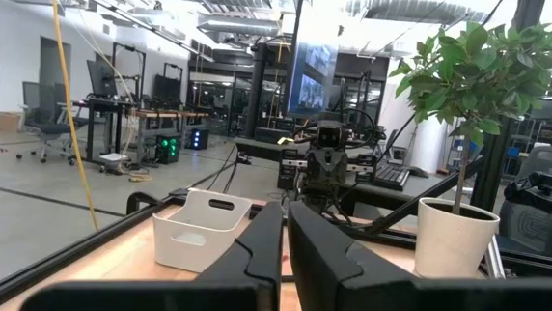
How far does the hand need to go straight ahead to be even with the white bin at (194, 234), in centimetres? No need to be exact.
34 cm
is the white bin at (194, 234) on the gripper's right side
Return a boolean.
false
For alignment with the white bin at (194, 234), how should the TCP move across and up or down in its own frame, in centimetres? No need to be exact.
left 12 cm, down 23 cm
